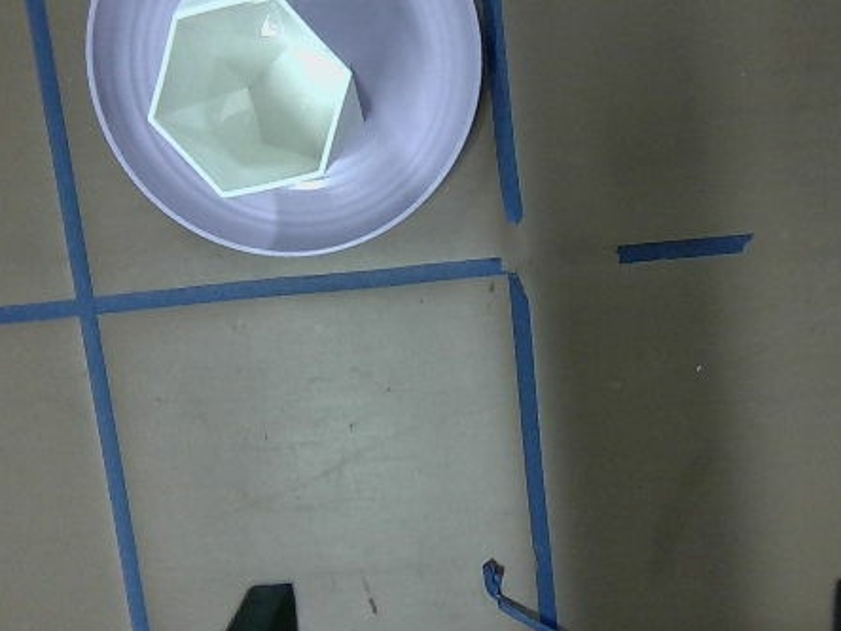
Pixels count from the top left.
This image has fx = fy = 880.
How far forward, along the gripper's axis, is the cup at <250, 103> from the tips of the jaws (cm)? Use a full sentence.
Only counting the approach direction, the cup at <250, 103> is forward of the fingertip plane by 32 centimetres.

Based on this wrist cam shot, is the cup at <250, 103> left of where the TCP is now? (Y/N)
Y.

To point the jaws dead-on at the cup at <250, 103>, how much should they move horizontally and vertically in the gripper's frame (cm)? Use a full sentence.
The in-plane displacement from the gripper axis to the cup at <250, 103> amounts to 15 centimetres to the left and 11 centimetres up.

